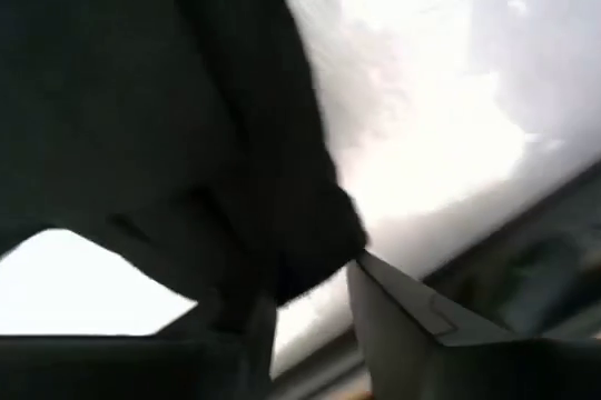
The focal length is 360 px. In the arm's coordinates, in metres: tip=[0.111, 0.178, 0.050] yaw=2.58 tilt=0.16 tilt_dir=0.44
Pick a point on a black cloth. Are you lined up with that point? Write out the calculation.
Black cloth: pixel (120, 145)
Spot straight below the gripper: (312, 182)
Error right in the picture ≈ -0.072 m
Error up in the picture ≈ 0.023 m
Picture right, in the arm's axes = (cos(yaw), sin(yaw)) = (cos(2.58), sin(2.58)) = (-0.846, 0.533)
Picture up, in the arm's axes = (-sin(yaw), cos(yaw)) = (-0.533, -0.846)
Move = error right × picture right + error up × picture up = -0.072 × (-0.846, 0.533) + 0.023 × (-0.533, -0.846) = (0.049, -0.058) m
Goal = tip + move = (0.111, 0.178) + (0.049, -0.058) = (0.160, 0.120) m
Length of the move = √(0.049² + (-0.058)²) = 0.076 m
Lined up (within 0.02 m)? 0.076 ≥ 0.02, so no
